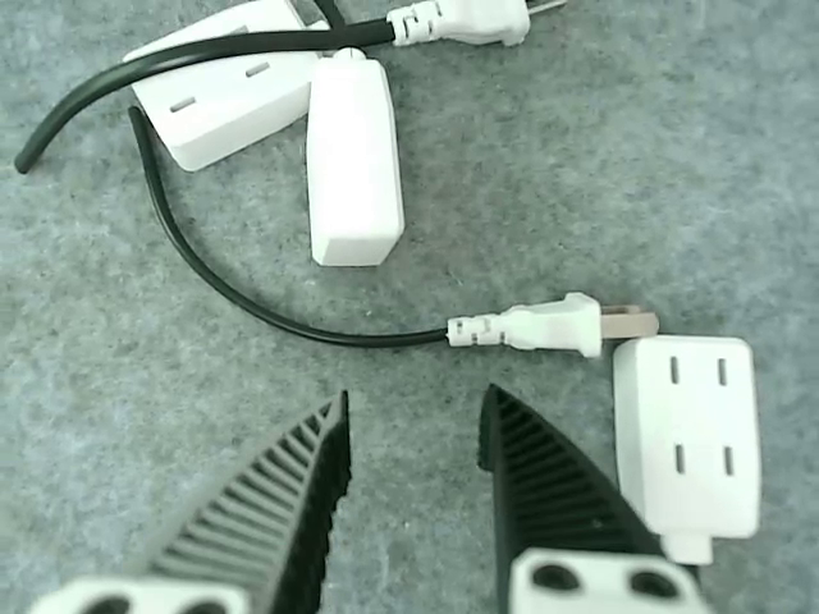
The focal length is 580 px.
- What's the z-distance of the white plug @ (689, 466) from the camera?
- Maybe 14.6 cm.
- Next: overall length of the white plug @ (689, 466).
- It comes to about 5.7 cm.
